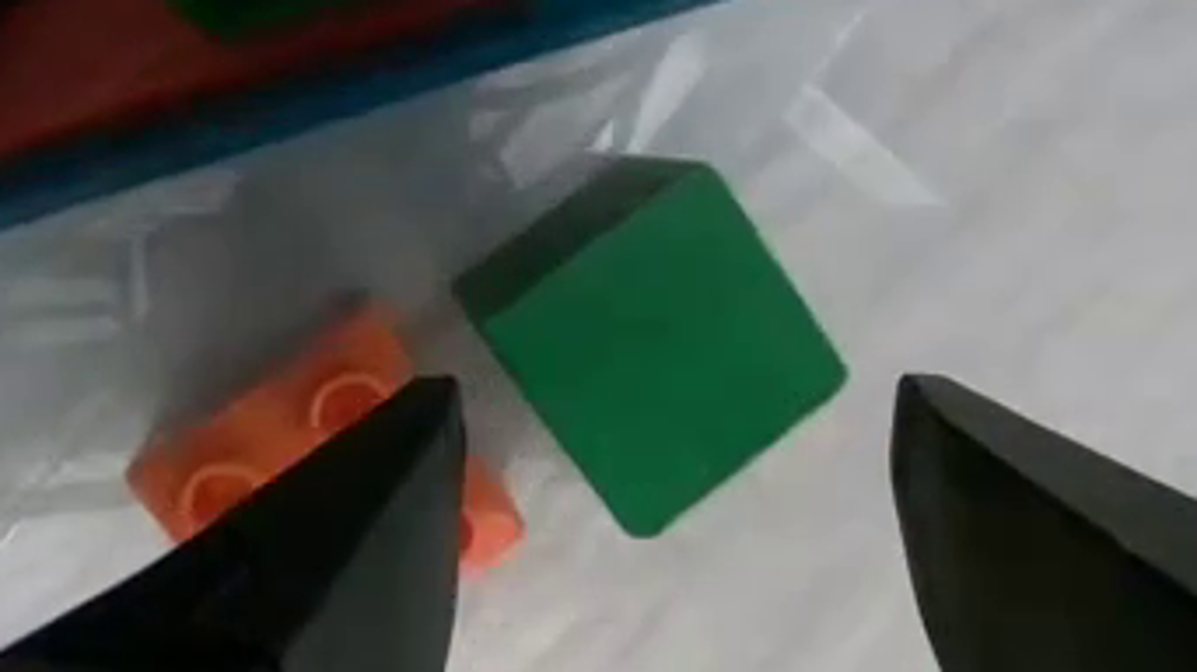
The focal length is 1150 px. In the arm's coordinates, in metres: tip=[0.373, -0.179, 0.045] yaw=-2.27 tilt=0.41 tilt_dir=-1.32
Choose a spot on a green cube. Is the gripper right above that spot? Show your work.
Green cube: at (652, 348)
Spot straight below the gripper: (607, 411)
Gap right in the picture ≈ 0.006 m
Gap up in the picture ≈ 0.007 m
Picture right, in the arm's axes = (cos(yaw), sin(yaw)) = (cos(-2.27), sin(-2.27)) = (-0.644, -0.765)
Picture up, in the arm's axes = (-sin(yaw), cos(yaw)) = (0.765, -0.644)
Move = gap right × picture right + gap up × picture up = 0.006 × (-0.644, -0.765) + 0.007 × (0.765, -0.644) = (0.001, -0.009) m
New position = tip + move = (0.373, -0.179) + (0.001, -0.009) = (0.374, -0.188) m
Length of the move = √(0.001² + (-0.009)²) = 0.009 m
Lined up (within 0.02 m)? 0.009 < 0.02, so yes
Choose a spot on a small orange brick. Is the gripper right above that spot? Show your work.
Small orange brick: at (288, 411)
Spot straight below the gripper: (607, 411)
Gap right in the picture ≈ -0.034 m
Gap up in the picture ≈ -0.001 m
Picture right, in the arm's axes = (cos(yaw), sin(yaw)) = (cos(-2.27), sin(-2.27)) = (-0.644, -0.765)
Picture up, in the arm's axes = (-sin(yaw), cos(yaw)) = (0.765, -0.644)
Move = gap right × picture right + gap up × picture up = -0.034 × (-0.644, -0.765) + (-0.001) × (0.765, -0.644) = (0.021, 0.027) m
New position = tip + move = (0.373, -0.179) + (0.021, 0.027) = (0.394, -0.152) m
Length of the move = √(0.021² + 0.027²) = 0.034 m
Lined up (within 0.02 m)? 0.034 ≥ 0.02, so no
